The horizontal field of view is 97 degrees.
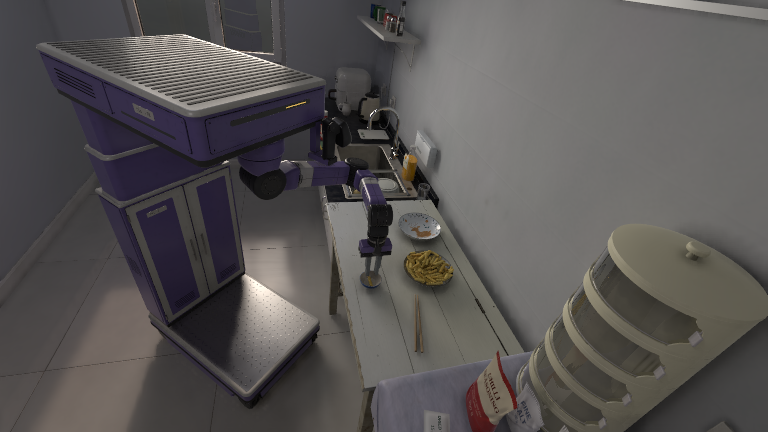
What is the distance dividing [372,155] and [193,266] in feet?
4.537

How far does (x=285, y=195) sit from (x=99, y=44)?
2081 mm

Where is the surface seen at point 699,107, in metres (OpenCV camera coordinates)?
(0.645, -0.222, 0.697)

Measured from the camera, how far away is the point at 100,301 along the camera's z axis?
2025 mm

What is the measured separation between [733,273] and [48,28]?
149.03 inches

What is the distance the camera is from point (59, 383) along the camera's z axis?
1.640 m

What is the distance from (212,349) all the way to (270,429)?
18.56 inches

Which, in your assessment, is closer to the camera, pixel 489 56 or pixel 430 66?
pixel 489 56

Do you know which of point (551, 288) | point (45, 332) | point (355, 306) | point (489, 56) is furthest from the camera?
point (45, 332)

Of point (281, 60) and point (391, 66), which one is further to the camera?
point (281, 60)

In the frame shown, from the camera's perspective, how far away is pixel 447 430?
2.703 ft

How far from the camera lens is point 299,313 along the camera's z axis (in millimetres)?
1911

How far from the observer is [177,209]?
150.1 centimetres

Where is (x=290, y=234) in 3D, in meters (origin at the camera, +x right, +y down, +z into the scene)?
(-0.749, 0.148, 2.728)

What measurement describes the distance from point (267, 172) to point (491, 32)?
1.050 metres

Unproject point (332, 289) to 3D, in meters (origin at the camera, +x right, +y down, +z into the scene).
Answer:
(-0.305, 0.435, 2.016)

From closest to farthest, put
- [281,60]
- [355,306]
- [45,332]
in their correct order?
[355,306], [45,332], [281,60]

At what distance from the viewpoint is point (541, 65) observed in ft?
3.672

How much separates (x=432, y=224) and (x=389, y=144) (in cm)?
107.3

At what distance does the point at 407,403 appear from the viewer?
0.869 meters

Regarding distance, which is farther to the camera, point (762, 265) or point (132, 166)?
point (132, 166)

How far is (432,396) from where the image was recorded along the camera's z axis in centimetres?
89.1

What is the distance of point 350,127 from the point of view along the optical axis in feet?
8.868
